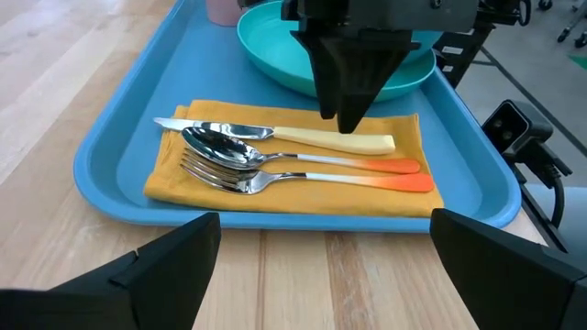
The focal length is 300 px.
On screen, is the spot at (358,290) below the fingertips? Yes.
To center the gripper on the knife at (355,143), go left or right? Right!
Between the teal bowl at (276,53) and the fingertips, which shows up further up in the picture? The teal bowl at (276,53) is further up in the picture.
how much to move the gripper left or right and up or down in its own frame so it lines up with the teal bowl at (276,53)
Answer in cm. Move 3.7cm to the left and 6.5cm up.
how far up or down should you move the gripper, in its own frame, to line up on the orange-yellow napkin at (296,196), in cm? It's 4.5cm down.
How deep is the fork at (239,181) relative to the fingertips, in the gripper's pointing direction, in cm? 12.0cm along the approach axis.
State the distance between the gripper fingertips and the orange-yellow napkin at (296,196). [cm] It measures 12.4cm.
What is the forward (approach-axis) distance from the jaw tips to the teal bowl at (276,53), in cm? 32.8cm from the fingertips.
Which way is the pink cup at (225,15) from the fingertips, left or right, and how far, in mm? Probably 116mm to the left.
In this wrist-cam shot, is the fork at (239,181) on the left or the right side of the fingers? Looks like left.
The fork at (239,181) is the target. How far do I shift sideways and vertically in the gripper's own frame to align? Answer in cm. Move the gripper 5.4cm to the left and 3.4cm down.
